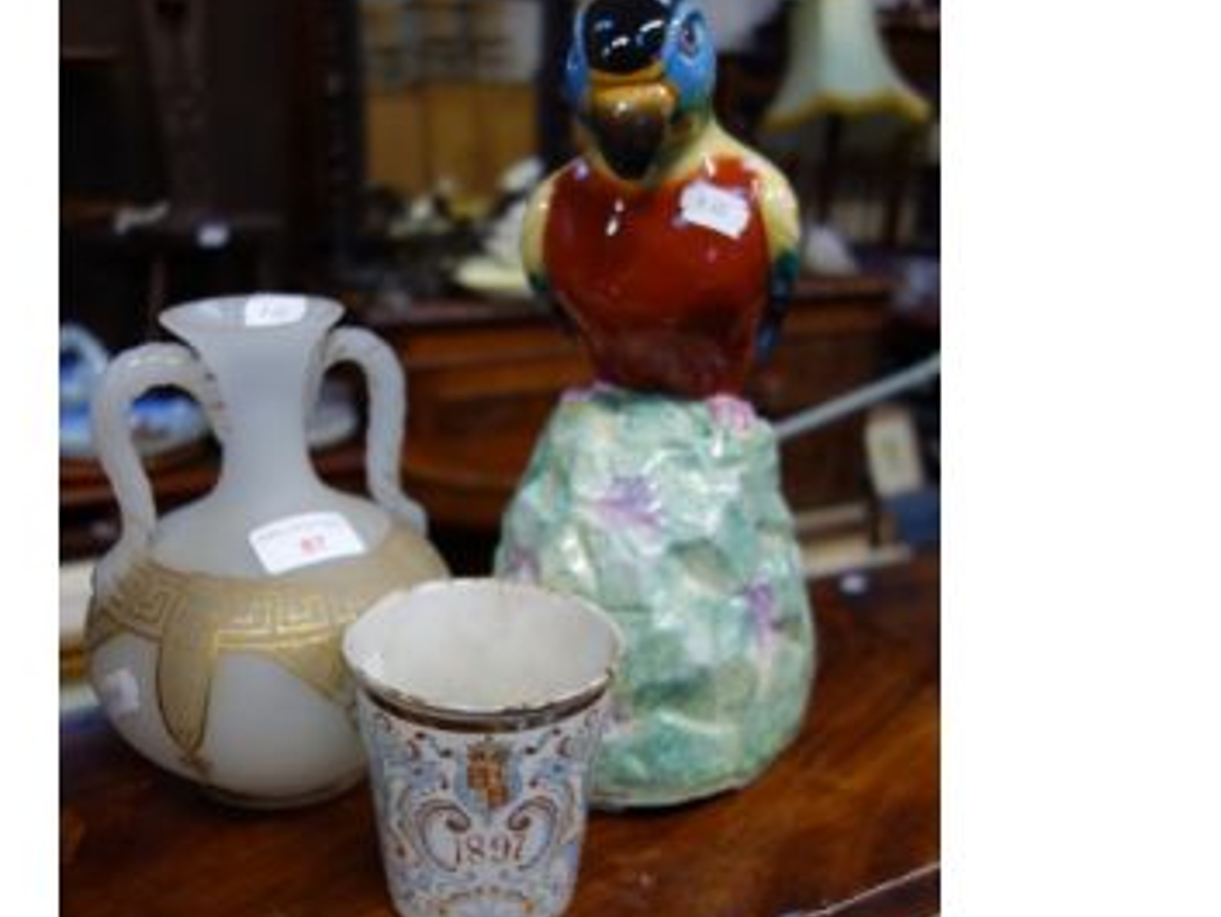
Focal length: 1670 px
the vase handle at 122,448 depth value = 61cm.
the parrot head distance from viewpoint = 57cm.
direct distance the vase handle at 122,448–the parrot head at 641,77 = 23cm.
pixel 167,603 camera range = 60cm.
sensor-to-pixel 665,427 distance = 65cm.
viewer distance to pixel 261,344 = 60cm.
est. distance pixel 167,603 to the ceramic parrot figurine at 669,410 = 20cm.
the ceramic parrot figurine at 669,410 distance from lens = 65cm.
